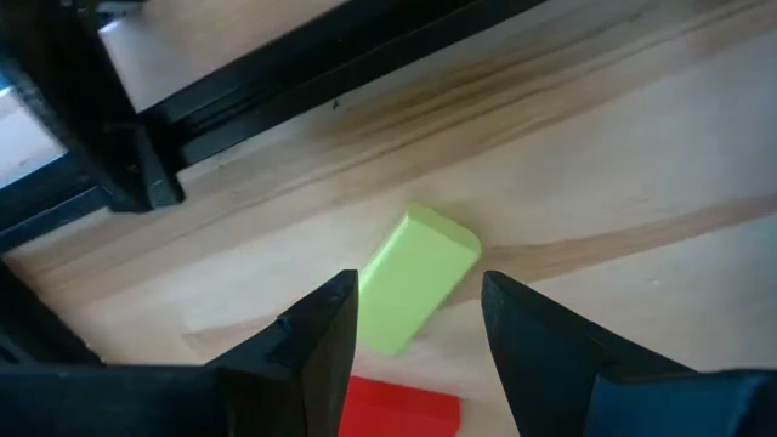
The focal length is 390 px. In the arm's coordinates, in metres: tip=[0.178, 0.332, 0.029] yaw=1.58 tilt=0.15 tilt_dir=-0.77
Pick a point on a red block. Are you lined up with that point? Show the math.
Red block: at (401, 407)
Going straight down, the gripper lands at: (429, 246)
Gap right in the image ≈ -0.010 m
Gap up in the image ≈ -0.089 m
Image right, in the arm's axes = (cos(yaw), sin(yaw)) = (cos(1.58), sin(1.58)) = (-0.009, 1.000)
Image up, in the arm's axes = (-sin(yaw), cos(yaw)) = (-1.000, -0.009)
Move = gap right × image right + gap up × image up = -0.010 × (-0.009, 1.000) + (-0.089) × (-1.000, -0.009) = (0.089, -0.009) m
New position = tip + move = (0.178, 0.332) + (0.089, -0.009) = (0.267, 0.323) m
Distance to move = √(0.089² + (-0.009)²) = 0.089 m
Lined up (within 0.02 m)? 0.089 ≥ 0.02, so no
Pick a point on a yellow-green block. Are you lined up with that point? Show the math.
Yellow-green block: at (417, 278)
Going straight down, the gripper lands at: (429, 246)
Gap right in the image ≈ -0.004 m
Gap up in the image ≈ -0.013 m
Image right, in the arm's axes = (cos(yaw), sin(yaw)) = (cos(1.58), sin(1.58)) = (-0.009, 1.000)
Image up, in the arm's axes = (-sin(yaw), cos(yaw)) = (-1.000, -0.009)
Move = gap right × image right + gap up × image up = -0.004 × (-0.009, 1.000) + (-0.013) × (-1.000, -0.009) = (0.013, -0.004) m
New position = tip + move = (0.178, 0.332) + (0.013, -0.004) = (0.191, 0.328) m
Distance to move = √(0.013² + (-0.004)²) = 0.014 m
Lined up (within 0.02 m)? 0.014 < 0.02, so yes
